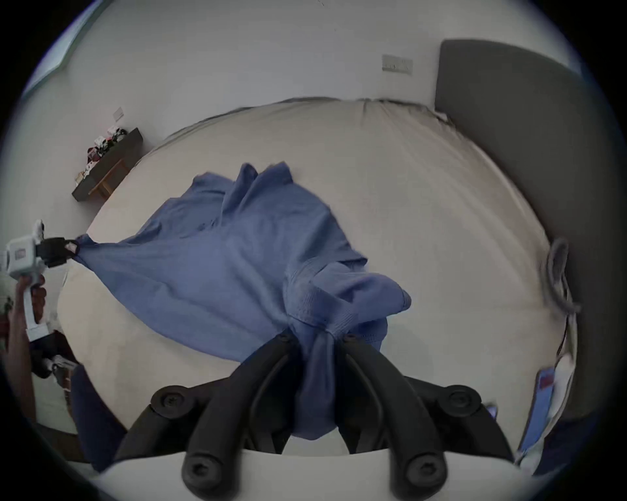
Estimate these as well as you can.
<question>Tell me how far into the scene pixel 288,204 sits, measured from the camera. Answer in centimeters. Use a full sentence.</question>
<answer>The z-distance from the camera to pixel 288,204 is 31.8 cm.</answer>
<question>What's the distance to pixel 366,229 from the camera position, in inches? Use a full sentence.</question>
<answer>The depth of pixel 366,229 is 11.3 in.</answer>
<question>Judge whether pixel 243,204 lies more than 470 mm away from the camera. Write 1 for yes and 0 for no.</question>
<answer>0</answer>
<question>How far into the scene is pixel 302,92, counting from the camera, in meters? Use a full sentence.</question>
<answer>From the viewpoint of this photo, pixel 302,92 is 0.839 m away.</answer>
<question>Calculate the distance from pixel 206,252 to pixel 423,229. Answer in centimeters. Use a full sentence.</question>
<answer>A straight line from pixel 206,252 to pixel 423,229 would be 36.9 cm long.</answer>
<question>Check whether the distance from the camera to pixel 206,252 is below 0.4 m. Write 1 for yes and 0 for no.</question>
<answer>1</answer>
